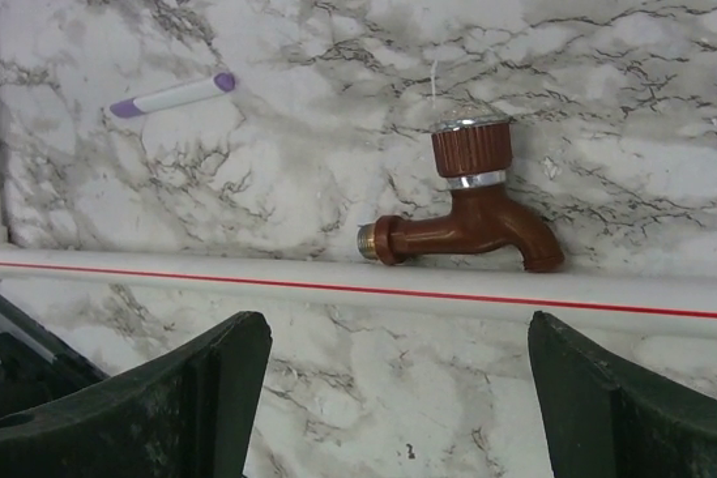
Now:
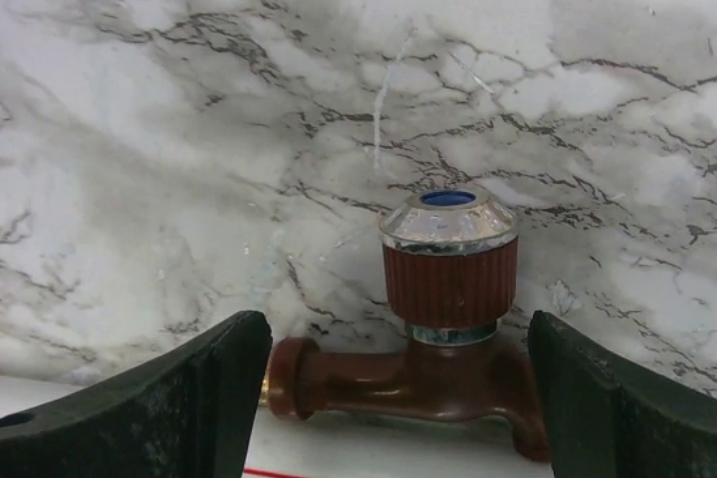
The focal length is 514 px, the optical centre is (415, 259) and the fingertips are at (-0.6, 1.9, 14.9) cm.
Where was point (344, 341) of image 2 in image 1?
[421, 218]
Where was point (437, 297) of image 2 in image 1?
[459, 154]
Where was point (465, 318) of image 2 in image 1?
[477, 166]
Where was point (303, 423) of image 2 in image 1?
[397, 266]
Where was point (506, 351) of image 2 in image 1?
[512, 201]
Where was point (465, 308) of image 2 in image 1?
[476, 160]
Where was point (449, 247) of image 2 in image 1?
[461, 123]
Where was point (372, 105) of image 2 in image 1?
[430, 72]
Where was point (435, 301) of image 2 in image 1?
[458, 157]
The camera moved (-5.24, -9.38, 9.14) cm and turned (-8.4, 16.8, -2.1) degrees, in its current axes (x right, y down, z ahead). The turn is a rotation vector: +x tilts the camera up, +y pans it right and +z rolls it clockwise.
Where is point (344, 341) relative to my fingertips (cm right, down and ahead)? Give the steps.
Match in image 1: (421, 218)
Lens distortion: small
Without the rotation = (421, 218) rotated by (8.4, -16.8, 2.1) degrees = (267, 134)
Shift in y = 134 − 341 = -207 px
Pixels from centre = 134 − 259 = -125 px
Depth = (focal length × move down − pixels from centre × move ahead) ÷ shift = (514 × (-9.38) − (-125) × 9.14) ÷ (-207) = (-4821.32 − (-1142.5)) ÷ (-207) = -3678.82 ÷ (-207) = 17.8 cm
Right of the camera = (x − centre x) × depth ÷ focal length = (344 − 415) × 17.8 ÷ 514 = -2.5 cm
Down from the camera = (y − centre y) × depth ÷ focal length = (341 − 259) × 17.8 ÷ 514 = 2.8 cm
Offset = (right, down, depth) − fingertips = (-2.5, 2.8, 17.8) − (-0.6, 1.9, 14.9) = (-1.9, 0.9, 2.9) cm
If I closed now, would that point be between the fingertips? no
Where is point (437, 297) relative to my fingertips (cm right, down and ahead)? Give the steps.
Match in image 1: (459, 154)
Lens distortion: small
Without the rotation = (459, 154) rotated by (8.4, -16.8, 2.1) degrees = (311, 68)
Shift in y = 68 − 297 = -229 px
Pixels from centre = 68 − 259 = -191 px
Depth = (focal length × move down − pixels from centre × move ahead) ÷ shift = (514 × (-9.38) − (-191) × 9.14) ÷ (-229) = (-4821.32 − (-1745.74)) ÷ (-229) = -3075.58 ÷ (-229) = 13.4 cm
Right of the camera = (x − centre x) × depth ÷ focal length = (437 − 415) × 13.4 ÷ 514 = 0.6 cm
Down from the camera = (y − centre y) × depth ÷ focal length = (297 − 259) × 13.4 ÷ 514 = 1.0 cm
Offset = (right, down, depth) − fingertips = (0.6, 1.0, 13.4) − (-0.6, 1.9, 14.9) = (1.2, -0.9, -1.5) cm
If I closed now, would that point be between the fingertips? maybe
